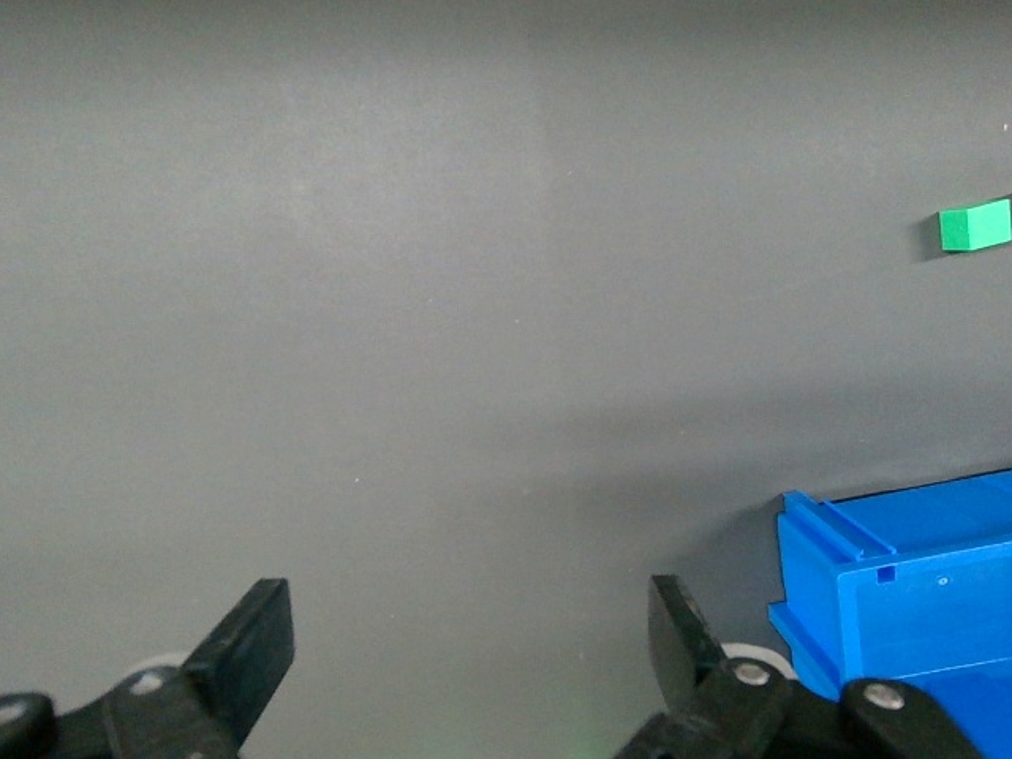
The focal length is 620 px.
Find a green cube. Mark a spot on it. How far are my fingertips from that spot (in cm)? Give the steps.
Where the fingertips would meet: at (472, 617), depth ≈ 16.4 cm
Green cube: at (978, 226), depth ≈ 50.9 cm
Forward = object depth - fingertip depth = 50.9 - 16.4 = 34.5 cm
Right of the fingertips ≈ 40.2 cm
Down from the fingertips ≈ -19.6 cm
Straight-line distance = √(forward² + right² + down²) = √(34.5² + 40.2² + (-19.6)²) = 56.5 cm
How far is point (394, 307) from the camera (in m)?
0.547
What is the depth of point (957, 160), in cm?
52.8
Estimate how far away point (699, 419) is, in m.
0.571
